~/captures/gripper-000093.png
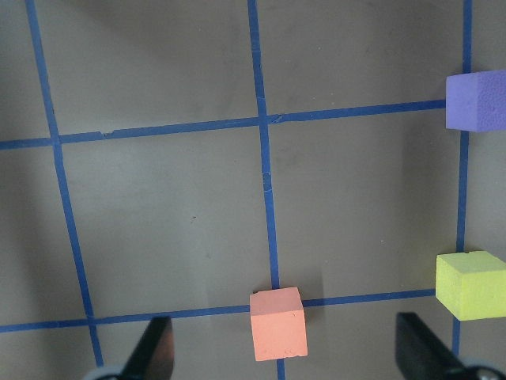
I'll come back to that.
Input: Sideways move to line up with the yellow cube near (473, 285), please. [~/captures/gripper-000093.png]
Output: 9.2 inches right.
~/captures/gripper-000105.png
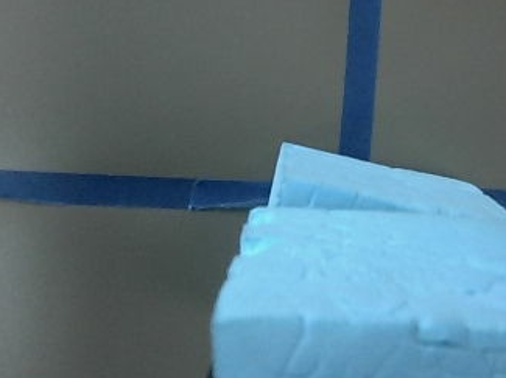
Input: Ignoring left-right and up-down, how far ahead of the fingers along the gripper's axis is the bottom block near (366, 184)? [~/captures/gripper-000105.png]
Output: 1.9 inches.
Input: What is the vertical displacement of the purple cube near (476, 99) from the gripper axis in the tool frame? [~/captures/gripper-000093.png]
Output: 4.9 inches up.
